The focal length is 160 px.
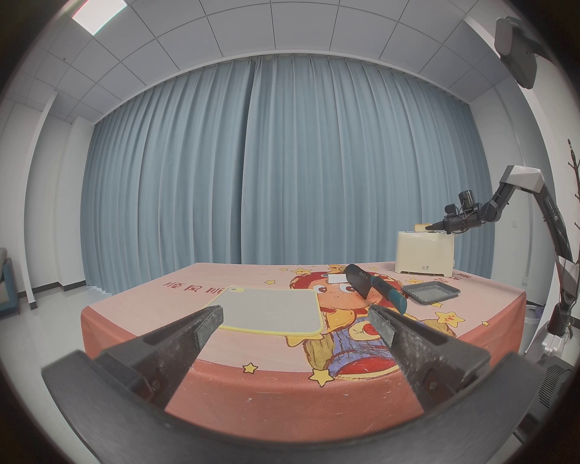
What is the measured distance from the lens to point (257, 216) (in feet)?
4.047

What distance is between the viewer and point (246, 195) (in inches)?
46.79

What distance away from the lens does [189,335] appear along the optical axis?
0.201ft

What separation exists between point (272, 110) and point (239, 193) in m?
0.803

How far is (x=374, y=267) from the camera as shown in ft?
2.068

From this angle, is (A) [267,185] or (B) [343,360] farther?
(A) [267,185]

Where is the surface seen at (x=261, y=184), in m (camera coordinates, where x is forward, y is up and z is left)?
(1.223, 0.370, 0.228)

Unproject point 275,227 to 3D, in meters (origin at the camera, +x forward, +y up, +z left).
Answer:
(1.234, 0.030, 0.113)

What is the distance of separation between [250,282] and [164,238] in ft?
4.227

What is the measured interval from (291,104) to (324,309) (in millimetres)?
1572

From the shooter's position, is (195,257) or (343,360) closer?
(343,360)

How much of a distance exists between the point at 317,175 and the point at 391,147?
78.4 centimetres

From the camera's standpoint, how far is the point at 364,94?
3.893 ft

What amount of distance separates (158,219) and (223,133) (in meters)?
1.007

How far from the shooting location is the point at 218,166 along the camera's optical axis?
47.40 inches

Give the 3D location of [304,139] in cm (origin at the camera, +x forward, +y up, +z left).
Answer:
(119.7, 76.0, -11.8)

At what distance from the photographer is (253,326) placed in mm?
257

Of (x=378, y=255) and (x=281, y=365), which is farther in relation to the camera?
(x=378, y=255)

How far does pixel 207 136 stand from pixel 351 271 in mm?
1562

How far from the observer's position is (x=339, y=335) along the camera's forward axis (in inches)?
9.00

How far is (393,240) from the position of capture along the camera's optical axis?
1.214m
